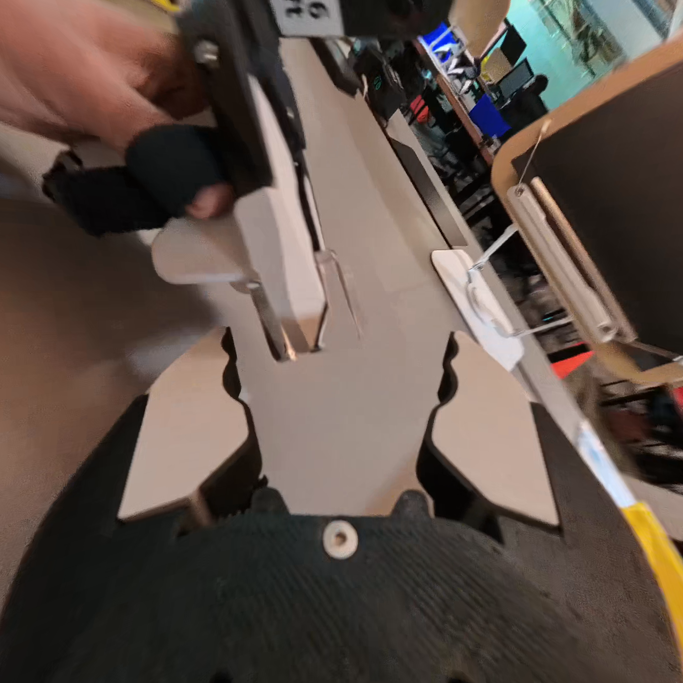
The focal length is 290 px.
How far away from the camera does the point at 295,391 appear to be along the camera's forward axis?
20.9 centimetres

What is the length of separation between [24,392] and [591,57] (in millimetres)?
6834

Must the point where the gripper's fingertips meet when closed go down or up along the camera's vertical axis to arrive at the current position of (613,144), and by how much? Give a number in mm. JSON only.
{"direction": "up", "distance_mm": 211}

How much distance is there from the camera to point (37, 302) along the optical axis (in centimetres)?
14.1

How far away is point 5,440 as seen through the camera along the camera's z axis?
117 mm

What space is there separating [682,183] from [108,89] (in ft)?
1.59

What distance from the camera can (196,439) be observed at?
0.237ft

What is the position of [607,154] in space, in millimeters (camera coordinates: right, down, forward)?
(297, -209, 319)

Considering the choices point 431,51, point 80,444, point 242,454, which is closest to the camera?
point 242,454

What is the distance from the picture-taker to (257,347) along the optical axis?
205 millimetres

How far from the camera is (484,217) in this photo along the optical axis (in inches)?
75.20

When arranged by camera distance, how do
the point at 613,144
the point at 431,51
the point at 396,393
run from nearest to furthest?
the point at 396,393
the point at 613,144
the point at 431,51

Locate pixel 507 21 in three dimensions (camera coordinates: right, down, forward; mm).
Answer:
(1209, -2335, 2092)

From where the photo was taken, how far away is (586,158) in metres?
0.33

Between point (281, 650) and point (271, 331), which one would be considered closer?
point (281, 650)

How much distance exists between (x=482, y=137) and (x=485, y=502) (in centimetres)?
196.6

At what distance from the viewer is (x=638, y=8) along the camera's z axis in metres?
3.80

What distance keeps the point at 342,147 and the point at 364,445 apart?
415 mm

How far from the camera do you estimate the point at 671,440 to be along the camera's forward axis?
333.2cm

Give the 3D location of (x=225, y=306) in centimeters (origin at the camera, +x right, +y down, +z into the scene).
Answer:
(-8.2, -2.5, 20.3)

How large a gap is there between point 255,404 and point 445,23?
7.917ft

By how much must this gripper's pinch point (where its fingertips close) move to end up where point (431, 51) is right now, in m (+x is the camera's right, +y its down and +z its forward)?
(0.501, -1.603, 1.446)

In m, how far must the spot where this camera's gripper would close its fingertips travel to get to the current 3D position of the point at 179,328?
0.10

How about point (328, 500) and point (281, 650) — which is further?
point (328, 500)

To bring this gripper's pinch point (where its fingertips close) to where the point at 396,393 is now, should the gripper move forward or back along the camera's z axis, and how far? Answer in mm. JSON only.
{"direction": "forward", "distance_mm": 130}

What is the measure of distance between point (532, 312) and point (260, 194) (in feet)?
13.62

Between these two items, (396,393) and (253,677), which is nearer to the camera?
(253,677)
